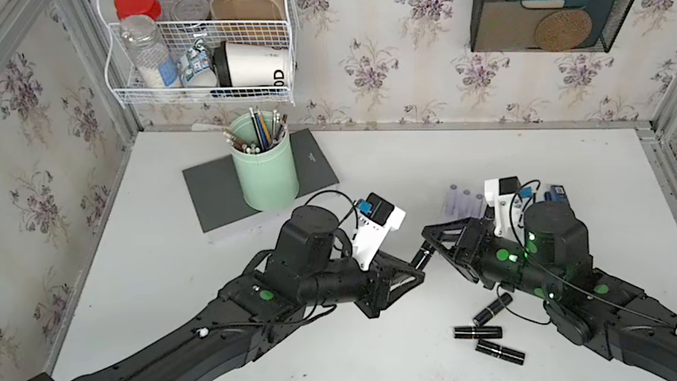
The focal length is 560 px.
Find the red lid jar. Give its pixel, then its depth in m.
(130, 0), 0.926 m
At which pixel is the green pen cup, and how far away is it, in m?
(263, 151), 0.920 m
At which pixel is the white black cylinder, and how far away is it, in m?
(236, 65), 0.940 m
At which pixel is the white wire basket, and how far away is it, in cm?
(198, 35), 95.7 cm
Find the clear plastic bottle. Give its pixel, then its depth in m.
(146, 56), 0.928 m
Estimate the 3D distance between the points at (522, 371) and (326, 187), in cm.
48.0
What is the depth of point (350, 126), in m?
1.26
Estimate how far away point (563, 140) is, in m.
1.23
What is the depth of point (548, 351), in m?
0.91
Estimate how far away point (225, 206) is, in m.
1.04
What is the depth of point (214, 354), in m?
0.53
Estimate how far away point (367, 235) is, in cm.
70.0
